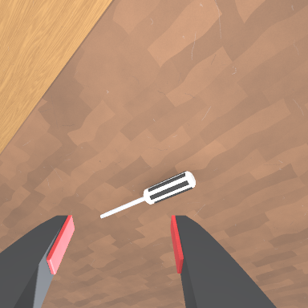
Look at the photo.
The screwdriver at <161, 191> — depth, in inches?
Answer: 8.7 in
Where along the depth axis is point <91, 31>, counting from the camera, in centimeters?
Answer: 15.9 cm
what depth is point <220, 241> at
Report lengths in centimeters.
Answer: 29.0 cm
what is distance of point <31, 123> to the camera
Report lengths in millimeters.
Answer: 209 mm
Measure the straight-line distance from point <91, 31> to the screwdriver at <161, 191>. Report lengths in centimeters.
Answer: 17.6 cm
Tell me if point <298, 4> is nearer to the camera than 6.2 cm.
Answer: No
